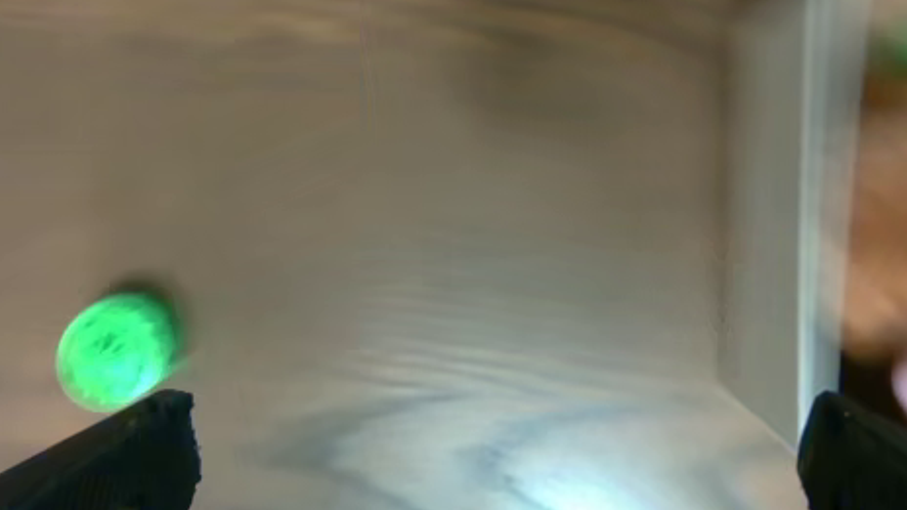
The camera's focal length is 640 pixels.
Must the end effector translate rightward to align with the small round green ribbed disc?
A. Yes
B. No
B
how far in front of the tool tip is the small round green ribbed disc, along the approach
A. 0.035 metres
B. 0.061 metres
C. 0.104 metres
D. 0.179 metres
D
